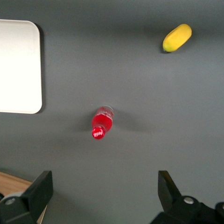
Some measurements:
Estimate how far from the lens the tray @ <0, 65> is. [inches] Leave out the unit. 20.8
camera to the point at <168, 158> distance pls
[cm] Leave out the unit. 59.1
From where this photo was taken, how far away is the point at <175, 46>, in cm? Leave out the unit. 47.7
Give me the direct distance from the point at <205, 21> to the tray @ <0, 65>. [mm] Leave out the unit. 604
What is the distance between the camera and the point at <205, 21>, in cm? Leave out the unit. 50.0
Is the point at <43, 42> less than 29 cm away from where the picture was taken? no
